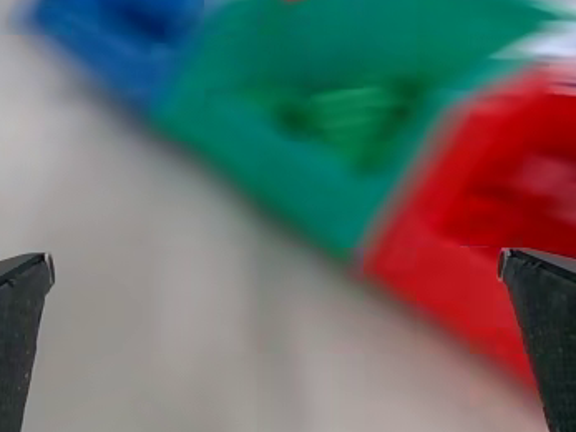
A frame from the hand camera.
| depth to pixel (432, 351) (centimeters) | 23.9 |
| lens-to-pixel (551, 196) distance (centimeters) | 26.2 |
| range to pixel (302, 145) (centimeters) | 26.1 |
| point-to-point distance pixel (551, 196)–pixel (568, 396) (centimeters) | 19.1 |
